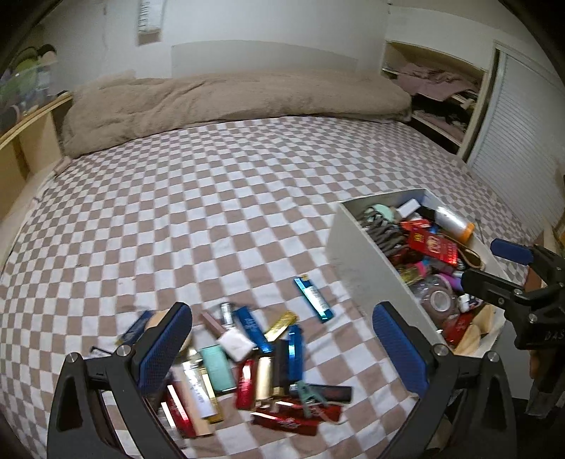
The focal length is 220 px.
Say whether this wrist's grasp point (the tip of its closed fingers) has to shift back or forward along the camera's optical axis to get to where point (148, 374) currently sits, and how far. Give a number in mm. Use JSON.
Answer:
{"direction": "back", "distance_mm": 71}

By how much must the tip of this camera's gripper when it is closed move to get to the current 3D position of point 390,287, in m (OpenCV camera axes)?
(0.136, 0.020, 0.109)

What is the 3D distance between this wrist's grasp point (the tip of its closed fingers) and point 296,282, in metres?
0.21

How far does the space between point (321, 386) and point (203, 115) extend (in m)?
0.98

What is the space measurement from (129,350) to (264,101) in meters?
1.00

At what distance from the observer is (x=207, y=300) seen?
309 mm

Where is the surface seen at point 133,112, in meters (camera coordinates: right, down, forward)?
(-0.616, -0.547, 0.630)

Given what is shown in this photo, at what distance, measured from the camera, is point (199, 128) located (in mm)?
770

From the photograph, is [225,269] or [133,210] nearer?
[225,269]

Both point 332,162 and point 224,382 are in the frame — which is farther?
point 332,162

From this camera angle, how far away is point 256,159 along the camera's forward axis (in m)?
0.60

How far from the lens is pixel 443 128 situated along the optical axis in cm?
92.8

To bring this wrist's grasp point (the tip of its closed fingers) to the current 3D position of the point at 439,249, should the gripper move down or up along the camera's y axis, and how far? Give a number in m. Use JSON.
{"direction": "up", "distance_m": 0.024}

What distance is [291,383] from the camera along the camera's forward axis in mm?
230

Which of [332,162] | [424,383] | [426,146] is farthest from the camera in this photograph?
[426,146]

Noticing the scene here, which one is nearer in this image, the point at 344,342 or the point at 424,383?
the point at 424,383

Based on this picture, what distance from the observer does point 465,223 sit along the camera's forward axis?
0.29 metres

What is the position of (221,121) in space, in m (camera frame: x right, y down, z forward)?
(-0.256, -0.525, 0.811)

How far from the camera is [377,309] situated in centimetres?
10.2

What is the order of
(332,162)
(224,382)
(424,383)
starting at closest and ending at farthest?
(424,383), (224,382), (332,162)

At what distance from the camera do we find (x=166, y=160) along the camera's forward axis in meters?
0.58

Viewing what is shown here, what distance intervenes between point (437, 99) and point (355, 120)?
57.8cm

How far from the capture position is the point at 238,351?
0.24 meters

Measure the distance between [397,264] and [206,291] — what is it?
0.969 feet

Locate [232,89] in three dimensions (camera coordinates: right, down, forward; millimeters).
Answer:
(-216, -694, 786)

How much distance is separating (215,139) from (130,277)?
1.887 ft

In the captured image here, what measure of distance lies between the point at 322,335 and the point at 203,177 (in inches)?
18.38
